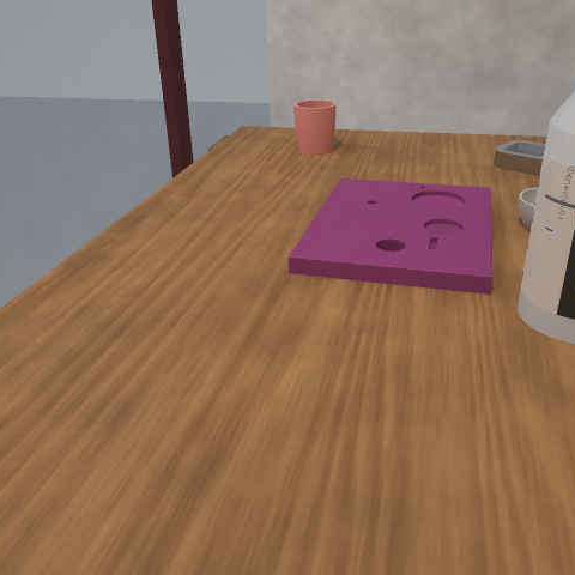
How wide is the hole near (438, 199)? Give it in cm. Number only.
4.3

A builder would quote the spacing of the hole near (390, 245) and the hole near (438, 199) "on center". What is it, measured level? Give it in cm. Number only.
10.5

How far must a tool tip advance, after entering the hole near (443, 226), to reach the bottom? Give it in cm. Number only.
0.3

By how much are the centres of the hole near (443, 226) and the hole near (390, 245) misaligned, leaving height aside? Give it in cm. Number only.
5.5

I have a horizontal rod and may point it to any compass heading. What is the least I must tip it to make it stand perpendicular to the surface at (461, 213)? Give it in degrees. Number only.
88

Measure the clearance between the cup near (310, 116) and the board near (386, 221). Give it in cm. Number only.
12.4

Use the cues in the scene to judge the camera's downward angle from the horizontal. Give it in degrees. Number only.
28

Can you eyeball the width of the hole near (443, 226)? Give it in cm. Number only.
2.9

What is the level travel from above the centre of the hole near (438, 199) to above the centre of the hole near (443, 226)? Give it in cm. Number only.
5.9

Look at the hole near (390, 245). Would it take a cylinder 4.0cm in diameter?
no

